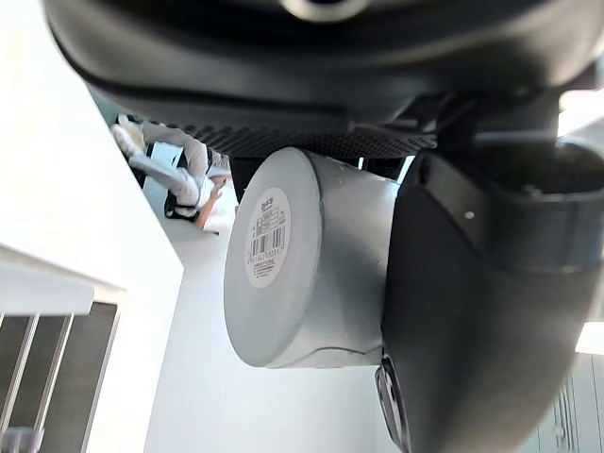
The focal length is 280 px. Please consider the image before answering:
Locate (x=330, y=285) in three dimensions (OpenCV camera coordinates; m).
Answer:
(0.003, 0.010, 0.064)

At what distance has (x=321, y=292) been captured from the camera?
0.06 m

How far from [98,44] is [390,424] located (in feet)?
0.31

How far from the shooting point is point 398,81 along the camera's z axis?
44 millimetres

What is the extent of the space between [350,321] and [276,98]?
0.05 metres

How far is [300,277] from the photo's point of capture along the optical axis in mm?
66

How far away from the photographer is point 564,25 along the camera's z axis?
0.04 meters

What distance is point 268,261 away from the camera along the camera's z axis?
0.08 metres

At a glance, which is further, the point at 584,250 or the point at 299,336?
the point at 299,336

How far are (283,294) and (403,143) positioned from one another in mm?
51

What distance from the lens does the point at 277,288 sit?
0.240 feet

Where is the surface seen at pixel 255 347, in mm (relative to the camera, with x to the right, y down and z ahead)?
(-17, 30, 77)

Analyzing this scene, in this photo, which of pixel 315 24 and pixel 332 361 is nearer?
pixel 315 24

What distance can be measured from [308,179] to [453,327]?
4.6 cm

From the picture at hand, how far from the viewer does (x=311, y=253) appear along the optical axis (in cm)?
6.5

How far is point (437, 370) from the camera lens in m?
0.05

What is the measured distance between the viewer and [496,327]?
46 millimetres

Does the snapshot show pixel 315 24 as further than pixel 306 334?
No

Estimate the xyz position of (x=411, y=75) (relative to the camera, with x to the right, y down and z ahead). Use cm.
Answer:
(1.5, -2.5, 4.3)

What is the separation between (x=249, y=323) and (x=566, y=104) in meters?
0.09

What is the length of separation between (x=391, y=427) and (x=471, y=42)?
80 millimetres
